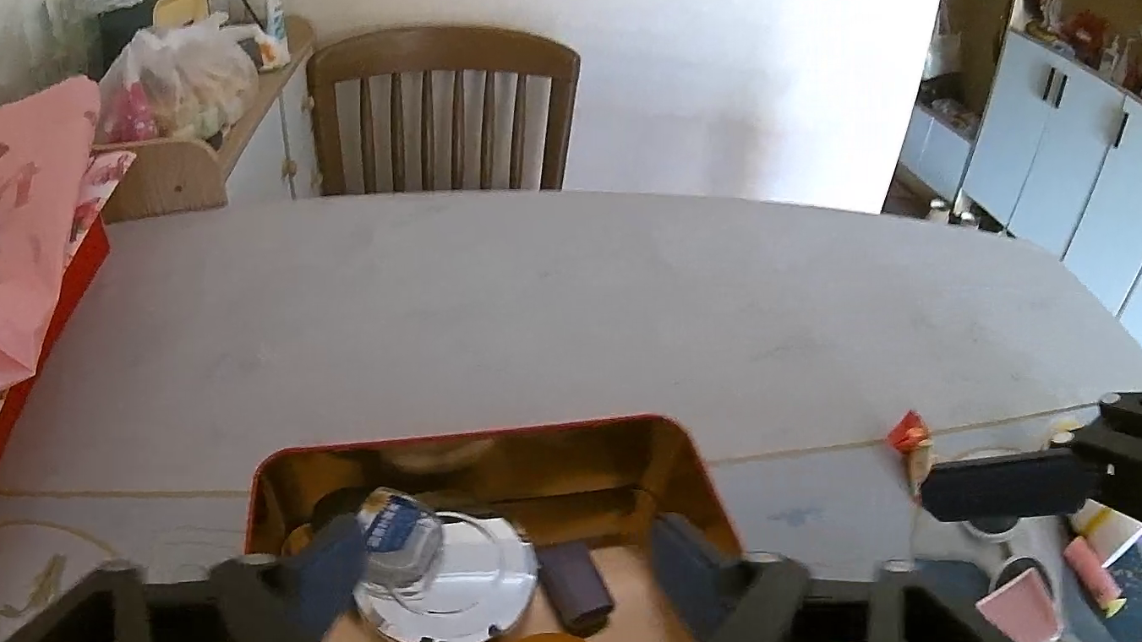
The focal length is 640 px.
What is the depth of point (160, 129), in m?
0.52
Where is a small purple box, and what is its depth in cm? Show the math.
Location: (578, 577)
Edge pixels: (548, 600), (600, 574)
Span in pixels = √((600 − 548)² + (600 − 574)²) = 58 px
True span ≈ 2.4 cm
Depth = focal length × true span ÷ span in pixels = 640 × 2.4 ÷ 58 = 26.5 cm
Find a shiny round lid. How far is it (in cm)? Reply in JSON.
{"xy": [471, 594], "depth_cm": 23.9}
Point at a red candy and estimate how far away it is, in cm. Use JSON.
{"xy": [908, 433], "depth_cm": 32.6}
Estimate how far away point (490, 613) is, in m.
0.23
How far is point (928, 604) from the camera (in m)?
0.08
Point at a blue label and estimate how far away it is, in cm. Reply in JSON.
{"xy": [399, 543], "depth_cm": 23.4}
